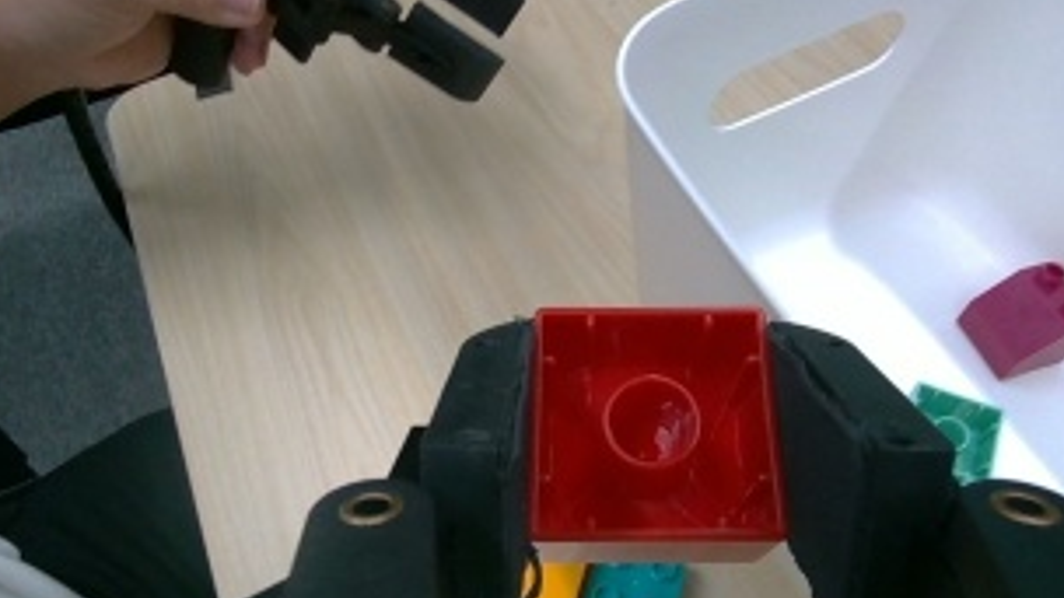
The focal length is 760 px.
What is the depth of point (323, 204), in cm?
39.5
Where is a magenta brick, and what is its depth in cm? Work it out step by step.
Pixel: (1030, 319)
Edge pixels: (1003, 282), (1059, 358)
Apparent size = √((1059 - 1003)² + (358 - 282)²) = 94 px
Physical size ≈ 3.6 cm
Distance = focal length · physical size / apparent size = 760 · 3.6 / 94 = 29.1 cm
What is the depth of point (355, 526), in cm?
6.6
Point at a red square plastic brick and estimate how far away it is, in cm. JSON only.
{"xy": [652, 480], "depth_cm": 9.6}
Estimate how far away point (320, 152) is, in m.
0.416
